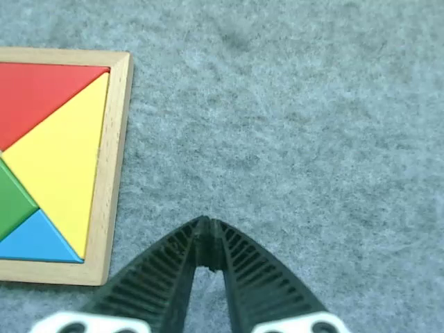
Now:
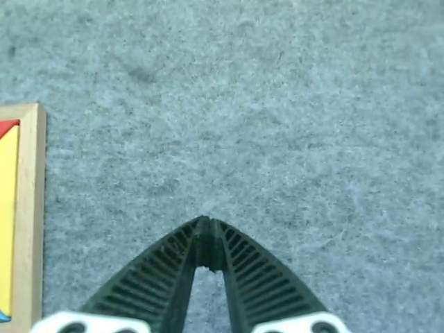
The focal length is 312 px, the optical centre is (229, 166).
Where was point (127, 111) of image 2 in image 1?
[216, 77]
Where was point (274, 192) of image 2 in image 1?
[355, 187]
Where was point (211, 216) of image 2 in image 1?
[287, 200]
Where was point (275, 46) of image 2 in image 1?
[378, 33]
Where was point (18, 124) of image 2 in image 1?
[108, 72]
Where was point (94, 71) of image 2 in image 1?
[186, 28]
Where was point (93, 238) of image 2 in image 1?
[167, 199]
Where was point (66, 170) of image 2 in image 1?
[148, 126]
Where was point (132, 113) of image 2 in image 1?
[220, 80]
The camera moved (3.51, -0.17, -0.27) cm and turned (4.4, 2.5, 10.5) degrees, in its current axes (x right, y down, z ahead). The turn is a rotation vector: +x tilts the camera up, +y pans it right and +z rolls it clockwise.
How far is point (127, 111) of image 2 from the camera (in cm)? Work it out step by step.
Same point in image 1: (216, 77)
Lens distortion: small
Without the rotation = (216, 77) rotated by (-4.4, -2.5, -10.5) degrees = (189, 107)
Shift in x = 189 − 127 = 62 px
Pixels from centre = 189 − 229 = -40 px
Depth = (focal length × move right − pixels from centre × move ahead) / shift = (312 × 3.51 − (-40) × (-0.27)) / 62 = (1095.12 − 10.8) / 62 = 1084.32 / 62 = 17.5 cm
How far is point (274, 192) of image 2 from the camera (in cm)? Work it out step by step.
Same point in image 1: (355, 187)
Lens distortion: small
Without the rotation = (355, 187) rotated by (-4.4, -2.5, -10.5) degrees = (344, 189)
Shift in x = 344 − 274 = 70 px
Pixels from centre = 344 − 229 = 115 px
Depth = (focal length × move right − pixels from centre × move ahead) / shift = (312 × 3.51 − 115 × (-0.27)) / 70 = (1095.12 − (-31.05)) / 70 = 1126.17 / 70 = 16.1 cm
